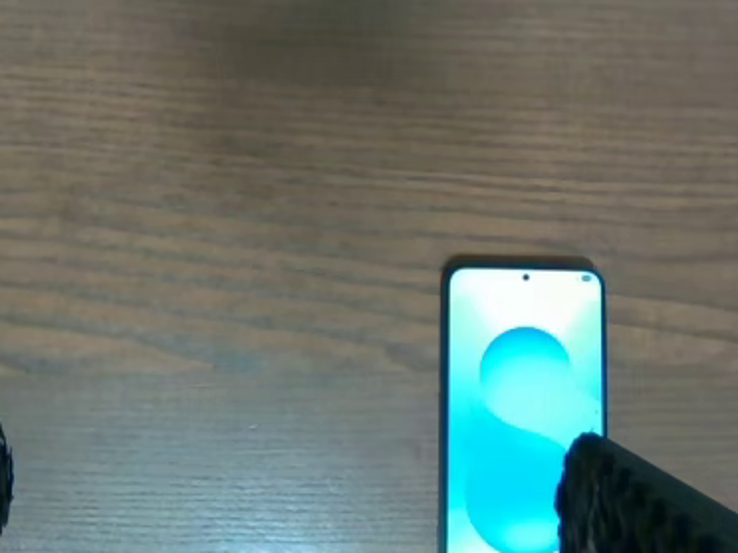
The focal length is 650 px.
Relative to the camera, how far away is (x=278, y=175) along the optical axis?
29.3 cm

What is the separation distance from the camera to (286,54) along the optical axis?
0.296m

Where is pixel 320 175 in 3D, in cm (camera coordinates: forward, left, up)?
(29.7, 2.3, 4.7)

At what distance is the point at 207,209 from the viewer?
0.939 ft

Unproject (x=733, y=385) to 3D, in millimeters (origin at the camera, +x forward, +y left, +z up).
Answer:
(332, -171, -51)

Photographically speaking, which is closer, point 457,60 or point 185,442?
point 185,442

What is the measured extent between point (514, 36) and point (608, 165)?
0.077 m

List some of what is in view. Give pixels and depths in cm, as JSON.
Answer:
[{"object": "phone", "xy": [524, 425], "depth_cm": 30.2}]

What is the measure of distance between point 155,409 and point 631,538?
23.2cm

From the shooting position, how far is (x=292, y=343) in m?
0.291

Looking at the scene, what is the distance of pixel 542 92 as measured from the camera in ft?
1.051

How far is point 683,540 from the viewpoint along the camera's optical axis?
76 mm

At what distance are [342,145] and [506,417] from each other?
14.3 centimetres

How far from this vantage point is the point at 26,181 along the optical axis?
0.271 m

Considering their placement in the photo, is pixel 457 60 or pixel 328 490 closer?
pixel 328 490

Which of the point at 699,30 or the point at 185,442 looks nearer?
the point at 185,442

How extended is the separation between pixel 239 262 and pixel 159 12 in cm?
12.3

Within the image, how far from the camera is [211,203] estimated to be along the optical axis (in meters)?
0.287
